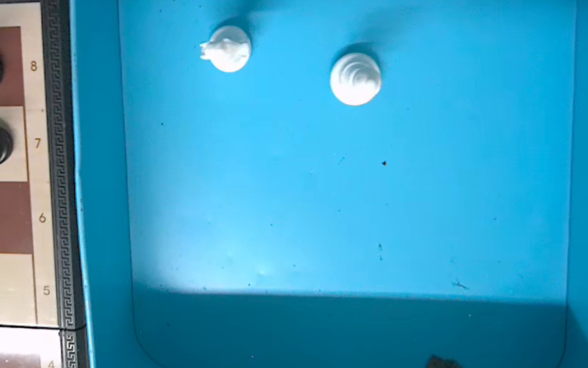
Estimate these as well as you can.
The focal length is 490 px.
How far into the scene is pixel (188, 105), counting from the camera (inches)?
about 8.1in
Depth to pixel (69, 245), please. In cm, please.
about 20.4cm
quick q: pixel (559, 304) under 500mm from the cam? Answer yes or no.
yes
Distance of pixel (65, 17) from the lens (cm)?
about 18.4cm
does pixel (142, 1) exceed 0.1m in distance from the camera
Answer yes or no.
yes
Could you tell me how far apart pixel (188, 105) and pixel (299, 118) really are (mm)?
about 48mm
